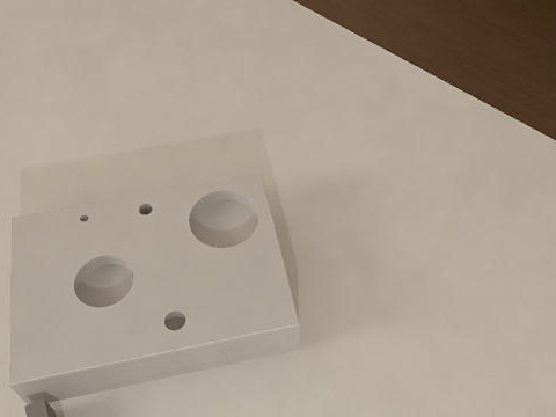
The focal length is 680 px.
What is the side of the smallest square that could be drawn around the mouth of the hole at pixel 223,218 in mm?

40

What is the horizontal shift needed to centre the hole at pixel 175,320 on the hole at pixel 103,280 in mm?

48

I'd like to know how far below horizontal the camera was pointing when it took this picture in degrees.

55

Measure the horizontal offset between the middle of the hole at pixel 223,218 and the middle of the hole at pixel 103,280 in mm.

75

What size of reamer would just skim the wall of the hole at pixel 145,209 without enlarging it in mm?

8

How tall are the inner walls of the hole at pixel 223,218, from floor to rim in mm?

10

